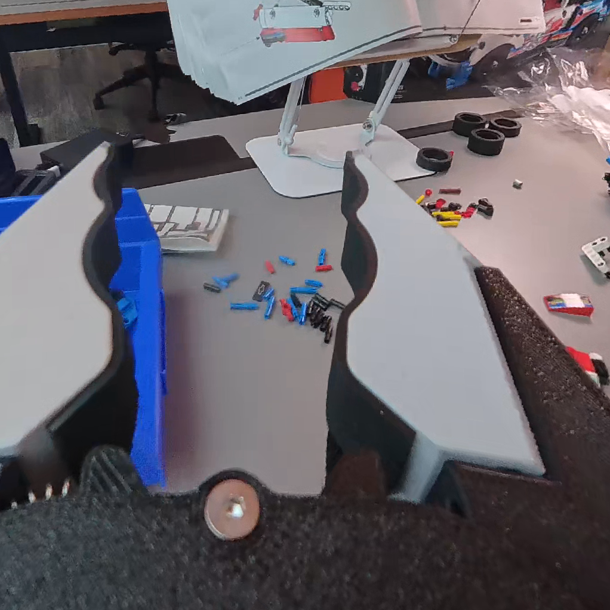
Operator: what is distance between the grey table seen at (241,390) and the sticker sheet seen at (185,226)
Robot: 20.2 cm
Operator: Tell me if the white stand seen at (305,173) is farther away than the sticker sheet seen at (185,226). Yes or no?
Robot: yes
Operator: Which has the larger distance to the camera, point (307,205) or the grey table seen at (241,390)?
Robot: point (307,205)
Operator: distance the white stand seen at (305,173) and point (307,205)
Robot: 6.6 cm
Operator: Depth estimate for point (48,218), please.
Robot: 9.4 cm
